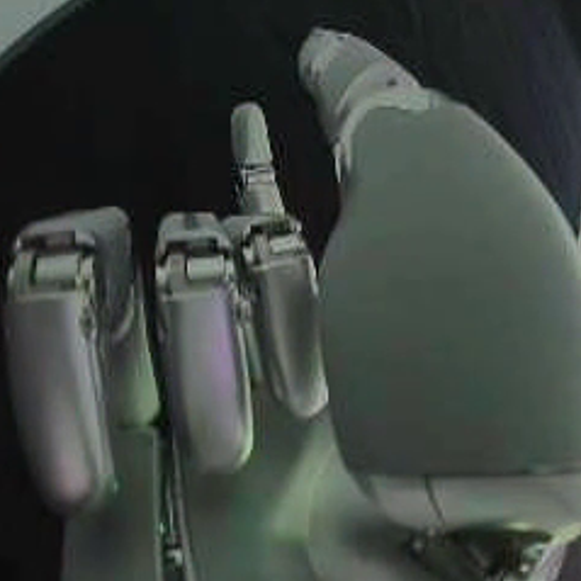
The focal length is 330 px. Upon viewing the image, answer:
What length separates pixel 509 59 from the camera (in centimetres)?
99.8

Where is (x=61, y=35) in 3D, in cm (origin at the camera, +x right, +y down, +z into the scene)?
(-17.9, -13.6, 18.0)

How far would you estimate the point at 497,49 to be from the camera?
95.9 cm

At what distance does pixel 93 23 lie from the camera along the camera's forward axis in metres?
0.19

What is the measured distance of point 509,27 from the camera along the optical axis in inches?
40.09

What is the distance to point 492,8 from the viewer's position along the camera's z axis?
3.135 feet

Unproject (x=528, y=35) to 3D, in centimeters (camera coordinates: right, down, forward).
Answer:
(118.4, -96.1, 110.7)

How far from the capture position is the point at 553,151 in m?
1.17

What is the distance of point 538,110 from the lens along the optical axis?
110.9cm

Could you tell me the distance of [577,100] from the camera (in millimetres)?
1416

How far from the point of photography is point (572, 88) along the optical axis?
138.0 cm
